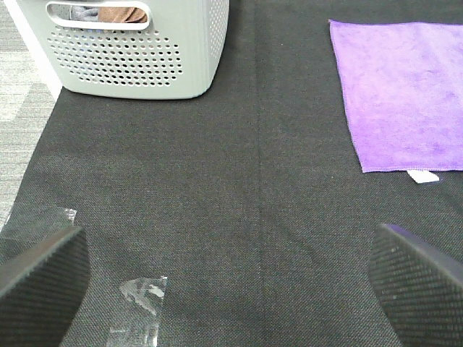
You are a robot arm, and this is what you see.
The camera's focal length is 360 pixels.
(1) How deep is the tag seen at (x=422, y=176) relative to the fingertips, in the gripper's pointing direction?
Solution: About 24.4cm, forward only.
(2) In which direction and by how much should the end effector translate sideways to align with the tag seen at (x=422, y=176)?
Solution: Approximately 20.6cm right.
